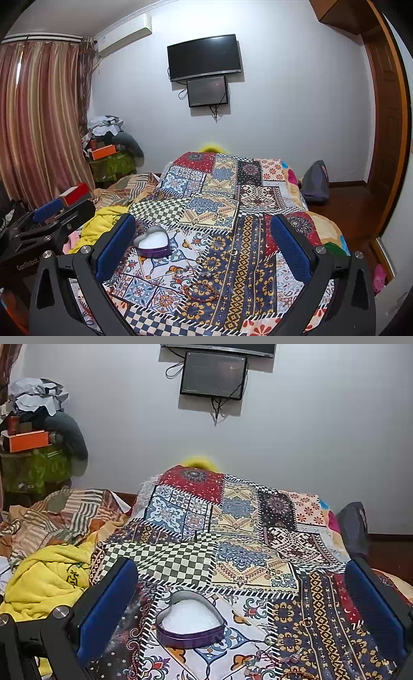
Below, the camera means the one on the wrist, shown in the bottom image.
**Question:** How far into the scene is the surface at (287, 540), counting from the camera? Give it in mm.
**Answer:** 783 mm

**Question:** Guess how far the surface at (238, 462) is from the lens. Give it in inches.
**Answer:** 64.5 in

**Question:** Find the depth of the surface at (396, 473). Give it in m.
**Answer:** 1.539 m

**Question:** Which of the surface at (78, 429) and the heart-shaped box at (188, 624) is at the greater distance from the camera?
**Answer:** The surface at (78, 429)

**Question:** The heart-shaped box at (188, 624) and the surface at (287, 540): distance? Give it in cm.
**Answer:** 53.5 cm

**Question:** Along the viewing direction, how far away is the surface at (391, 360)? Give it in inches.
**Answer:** 46.6 in

